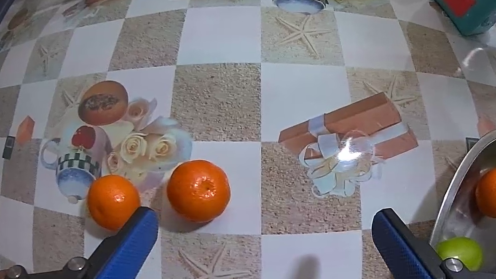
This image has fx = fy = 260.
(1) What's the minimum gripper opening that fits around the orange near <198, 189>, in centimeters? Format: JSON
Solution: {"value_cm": 3.6}
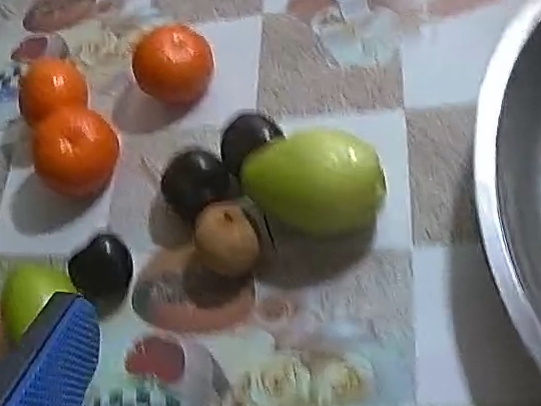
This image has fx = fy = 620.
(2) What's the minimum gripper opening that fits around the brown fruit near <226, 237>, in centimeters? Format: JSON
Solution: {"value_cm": 2.4}
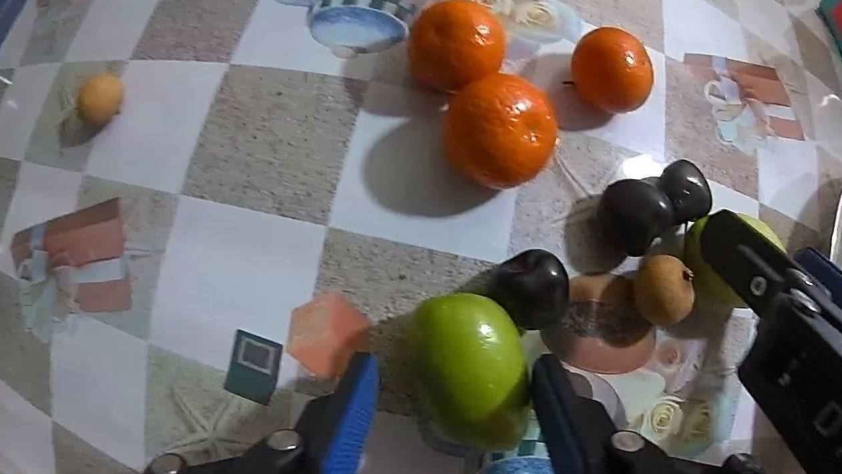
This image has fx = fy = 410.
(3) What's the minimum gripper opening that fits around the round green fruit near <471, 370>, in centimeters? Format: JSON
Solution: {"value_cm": 3.3}
